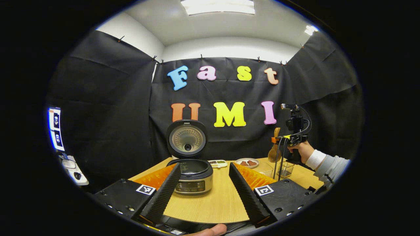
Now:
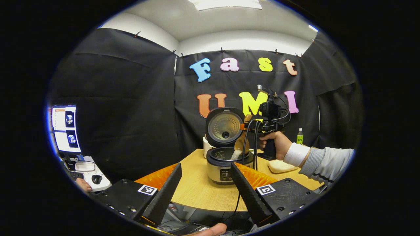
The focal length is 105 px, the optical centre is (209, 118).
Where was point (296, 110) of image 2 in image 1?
[274, 121]
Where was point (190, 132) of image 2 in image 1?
[163, 141]
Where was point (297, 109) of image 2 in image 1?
[275, 120]
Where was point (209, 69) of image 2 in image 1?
[186, 77]
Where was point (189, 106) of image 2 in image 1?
[163, 114]
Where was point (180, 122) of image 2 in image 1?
[153, 130]
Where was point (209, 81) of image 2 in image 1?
[184, 90]
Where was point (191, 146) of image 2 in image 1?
[164, 154]
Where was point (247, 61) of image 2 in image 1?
[226, 70]
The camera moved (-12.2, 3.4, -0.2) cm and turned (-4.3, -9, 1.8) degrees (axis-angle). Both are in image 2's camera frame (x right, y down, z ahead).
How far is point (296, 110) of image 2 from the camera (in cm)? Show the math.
Match in image 1: (274, 121)
Lens distortion: too large to triangulate
Depth ≈ 92.7 cm
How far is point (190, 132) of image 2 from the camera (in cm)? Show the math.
Match in image 1: (163, 141)
Lens distortion: too large to triangulate
Depth ≈ 114.2 cm
